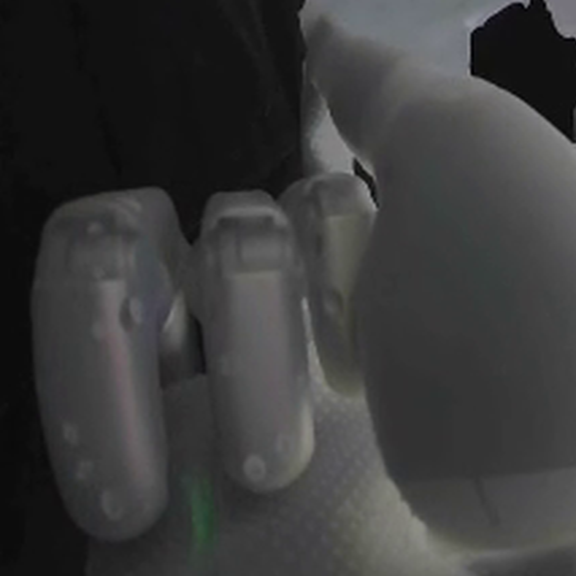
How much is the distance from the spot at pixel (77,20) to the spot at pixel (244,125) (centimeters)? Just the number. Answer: 32.0
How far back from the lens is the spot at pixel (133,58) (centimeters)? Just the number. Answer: 46.6
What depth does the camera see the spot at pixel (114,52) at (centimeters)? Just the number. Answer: 44.3
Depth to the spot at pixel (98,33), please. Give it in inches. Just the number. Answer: 16.6
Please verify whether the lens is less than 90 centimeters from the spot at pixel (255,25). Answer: yes
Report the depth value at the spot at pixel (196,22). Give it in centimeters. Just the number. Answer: 54.5
